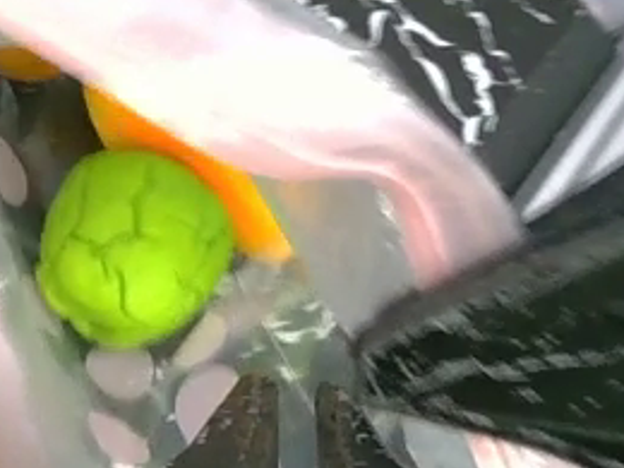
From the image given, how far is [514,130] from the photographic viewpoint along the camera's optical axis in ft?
1.676

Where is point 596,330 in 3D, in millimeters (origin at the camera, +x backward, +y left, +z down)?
(-114, -35, 12)

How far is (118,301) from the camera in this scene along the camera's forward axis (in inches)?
13.19

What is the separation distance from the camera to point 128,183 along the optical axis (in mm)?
344

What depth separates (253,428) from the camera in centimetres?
12.2

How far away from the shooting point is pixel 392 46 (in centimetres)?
47.9

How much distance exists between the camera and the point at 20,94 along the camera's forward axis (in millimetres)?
366

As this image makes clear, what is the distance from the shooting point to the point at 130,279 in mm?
333

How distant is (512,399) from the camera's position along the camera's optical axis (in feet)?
0.406

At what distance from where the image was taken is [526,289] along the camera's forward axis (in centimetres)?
11.4

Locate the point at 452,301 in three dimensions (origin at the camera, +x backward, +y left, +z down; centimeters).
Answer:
(-12.0, -1.8, 0.9)

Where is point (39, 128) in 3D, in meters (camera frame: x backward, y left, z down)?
(-0.363, 0.105, -0.040)
